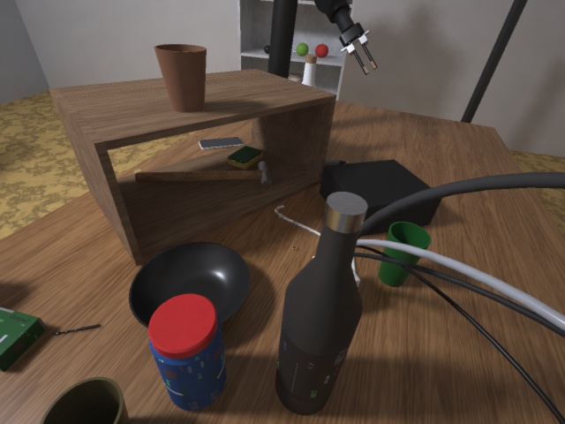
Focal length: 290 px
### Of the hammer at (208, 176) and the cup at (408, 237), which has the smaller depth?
the cup

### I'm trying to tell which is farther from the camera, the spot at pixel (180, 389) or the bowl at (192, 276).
the bowl at (192, 276)

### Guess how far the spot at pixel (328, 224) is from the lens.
213 mm

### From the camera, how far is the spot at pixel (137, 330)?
435 mm

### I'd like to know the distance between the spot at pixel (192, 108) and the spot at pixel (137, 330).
377 mm

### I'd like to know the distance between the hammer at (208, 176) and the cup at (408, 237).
501 mm

